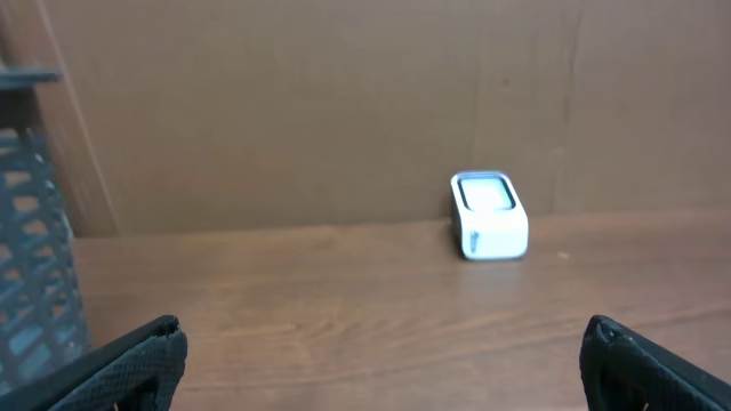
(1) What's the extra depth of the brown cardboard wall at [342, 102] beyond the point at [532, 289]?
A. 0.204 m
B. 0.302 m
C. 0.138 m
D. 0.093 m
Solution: C
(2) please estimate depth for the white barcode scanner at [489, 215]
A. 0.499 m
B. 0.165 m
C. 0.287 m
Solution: A
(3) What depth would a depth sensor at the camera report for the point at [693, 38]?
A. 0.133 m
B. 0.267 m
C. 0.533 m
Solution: C
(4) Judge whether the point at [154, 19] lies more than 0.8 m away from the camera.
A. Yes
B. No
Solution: B
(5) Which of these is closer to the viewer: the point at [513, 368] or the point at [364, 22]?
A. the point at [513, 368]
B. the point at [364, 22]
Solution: A
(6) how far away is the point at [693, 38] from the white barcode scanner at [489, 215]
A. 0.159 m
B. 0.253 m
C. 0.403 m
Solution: C
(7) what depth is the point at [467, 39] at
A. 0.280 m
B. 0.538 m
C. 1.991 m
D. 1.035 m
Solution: B
